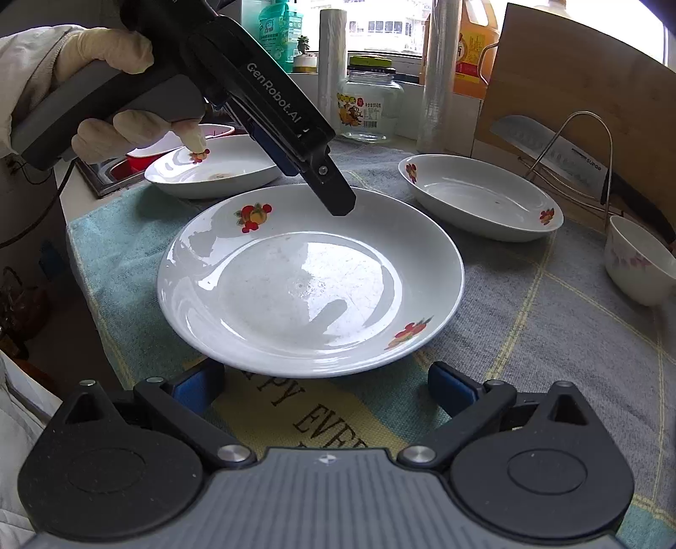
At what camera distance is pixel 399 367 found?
0.156 metres

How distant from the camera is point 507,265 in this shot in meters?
0.230

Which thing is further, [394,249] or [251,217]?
[251,217]

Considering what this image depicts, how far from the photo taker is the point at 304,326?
0.159m

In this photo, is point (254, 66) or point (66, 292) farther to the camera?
point (66, 292)

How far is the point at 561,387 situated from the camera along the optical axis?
0.073 metres

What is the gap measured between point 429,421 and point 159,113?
0.723 feet

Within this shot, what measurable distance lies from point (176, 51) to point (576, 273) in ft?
1.148

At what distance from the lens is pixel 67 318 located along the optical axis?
39.64 inches

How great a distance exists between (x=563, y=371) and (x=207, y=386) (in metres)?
0.198

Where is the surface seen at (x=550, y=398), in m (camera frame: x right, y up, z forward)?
(0.064, -0.031, 0.070)

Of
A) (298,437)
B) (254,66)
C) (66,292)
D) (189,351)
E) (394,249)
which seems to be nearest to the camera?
(254,66)

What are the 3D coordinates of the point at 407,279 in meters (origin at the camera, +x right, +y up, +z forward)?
(0.048, 0.006, 0.182)

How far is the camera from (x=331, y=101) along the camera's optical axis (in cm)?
52.1

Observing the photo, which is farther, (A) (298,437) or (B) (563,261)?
(B) (563,261)

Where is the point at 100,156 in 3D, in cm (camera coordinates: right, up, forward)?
(-13.1, 7.8, 13.6)

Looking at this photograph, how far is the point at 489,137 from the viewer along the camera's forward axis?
35.9cm

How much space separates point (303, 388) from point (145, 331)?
102mm

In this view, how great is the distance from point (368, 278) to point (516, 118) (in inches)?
13.56

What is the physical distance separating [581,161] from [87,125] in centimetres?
48.5

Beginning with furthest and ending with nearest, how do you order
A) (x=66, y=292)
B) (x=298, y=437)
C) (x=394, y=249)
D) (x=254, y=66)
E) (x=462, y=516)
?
(x=66, y=292) > (x=394, y=249) > (x=298, y=437) > (x=254, y=66) > (x=462, y=516)

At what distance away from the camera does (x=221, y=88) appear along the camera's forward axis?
14.3 centimetres

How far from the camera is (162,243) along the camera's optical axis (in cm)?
23.8
